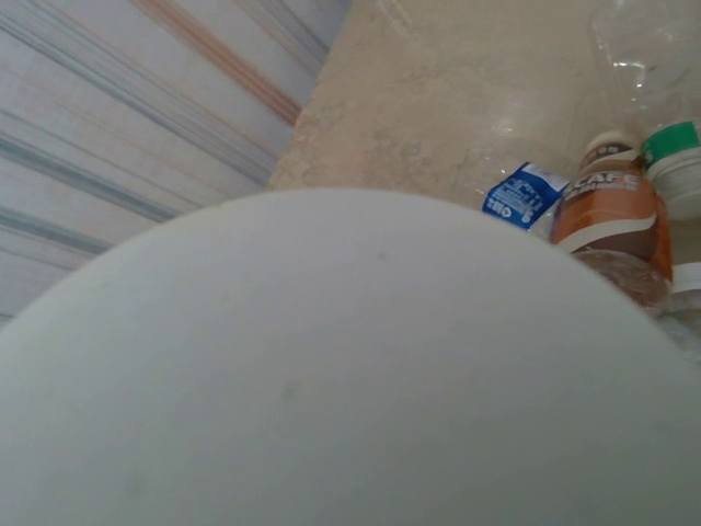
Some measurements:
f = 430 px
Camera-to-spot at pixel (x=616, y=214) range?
215 mm.
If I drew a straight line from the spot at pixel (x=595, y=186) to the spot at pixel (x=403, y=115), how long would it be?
280 mm.
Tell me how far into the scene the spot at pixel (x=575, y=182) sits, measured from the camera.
260 mm.
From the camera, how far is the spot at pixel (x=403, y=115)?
481 mm.
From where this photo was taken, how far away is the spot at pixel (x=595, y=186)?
240 mm.
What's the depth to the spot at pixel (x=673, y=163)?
262 mm.
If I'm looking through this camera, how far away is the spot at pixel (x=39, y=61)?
446 mm.
